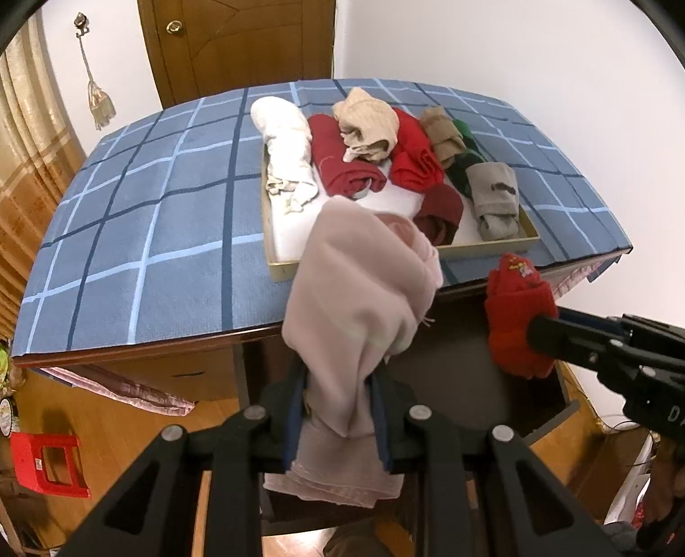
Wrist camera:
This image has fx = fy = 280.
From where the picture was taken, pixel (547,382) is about 12 inches away.
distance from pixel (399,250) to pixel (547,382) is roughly 15 inches
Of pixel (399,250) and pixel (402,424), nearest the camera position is pixel (402,424).
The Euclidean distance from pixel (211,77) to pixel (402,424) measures 55 inches.
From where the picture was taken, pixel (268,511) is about 8 inches away.
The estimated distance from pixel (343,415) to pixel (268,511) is 8 inches.
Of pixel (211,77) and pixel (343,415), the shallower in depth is pixel (343,415).
